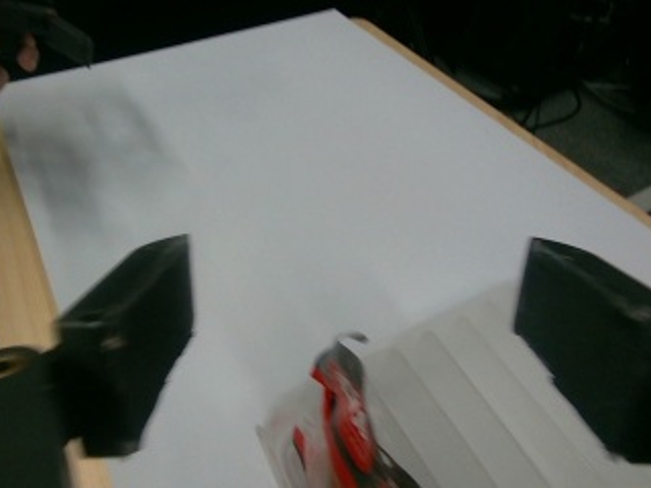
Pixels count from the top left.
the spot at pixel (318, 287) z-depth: 36 cm.
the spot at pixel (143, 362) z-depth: 7 cm.
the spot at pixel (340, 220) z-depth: 41 cm.
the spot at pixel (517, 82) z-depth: 156 cm.
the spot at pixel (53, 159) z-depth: 44 cm.
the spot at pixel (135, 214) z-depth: 40 cm.
